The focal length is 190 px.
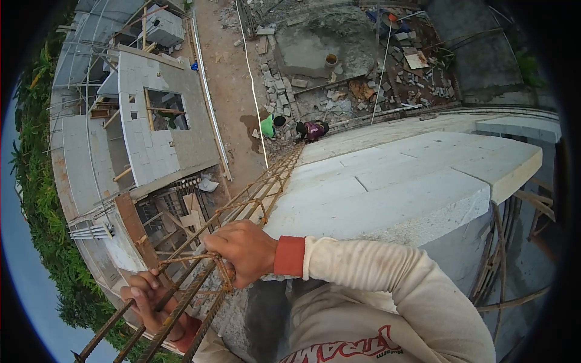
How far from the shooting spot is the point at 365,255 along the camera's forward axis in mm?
263

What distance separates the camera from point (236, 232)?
26.6cm

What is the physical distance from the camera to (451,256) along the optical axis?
139.9 cm

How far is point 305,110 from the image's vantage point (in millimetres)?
4971

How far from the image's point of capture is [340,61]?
4383 millimetres

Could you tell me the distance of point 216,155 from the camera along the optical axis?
5274mm

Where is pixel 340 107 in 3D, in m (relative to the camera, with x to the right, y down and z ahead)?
(1.589, -2.256, 4.785)

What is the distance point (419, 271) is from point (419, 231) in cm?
11.8

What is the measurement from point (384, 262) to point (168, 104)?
7.062 meters

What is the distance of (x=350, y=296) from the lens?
421 mm

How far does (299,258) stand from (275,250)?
0.133 ft

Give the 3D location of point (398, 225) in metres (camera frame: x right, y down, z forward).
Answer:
(0.210, 0.072, 0.293)

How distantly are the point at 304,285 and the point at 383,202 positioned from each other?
371 mm

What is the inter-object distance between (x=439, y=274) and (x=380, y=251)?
0.358 feet

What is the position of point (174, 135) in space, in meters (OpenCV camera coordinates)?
(-2.625, -1.216, 3.769)

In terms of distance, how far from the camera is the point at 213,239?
251 mm

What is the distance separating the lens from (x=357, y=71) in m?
4.202
